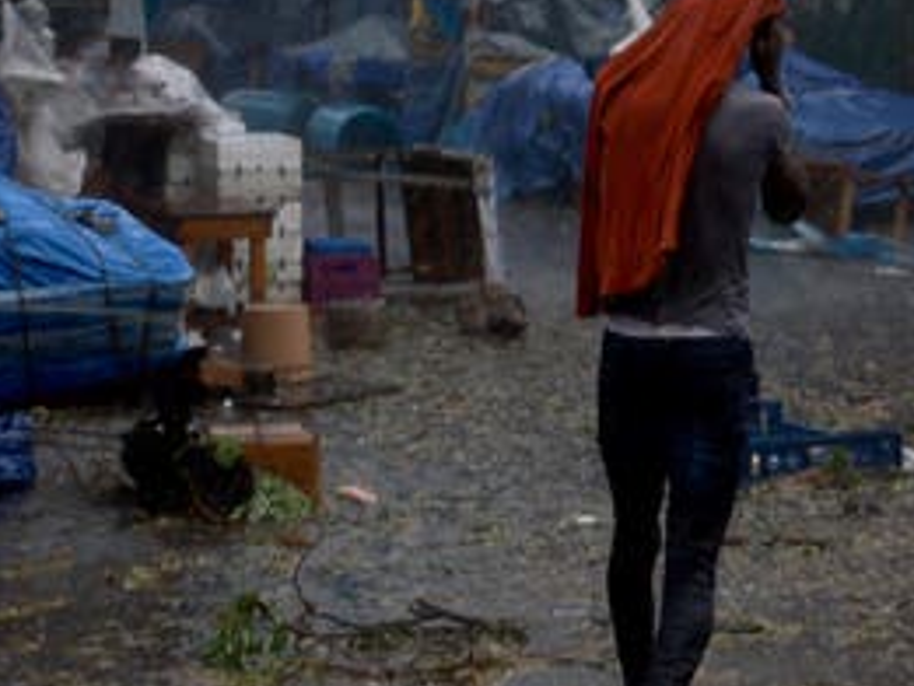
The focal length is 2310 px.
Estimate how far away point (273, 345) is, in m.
10.211
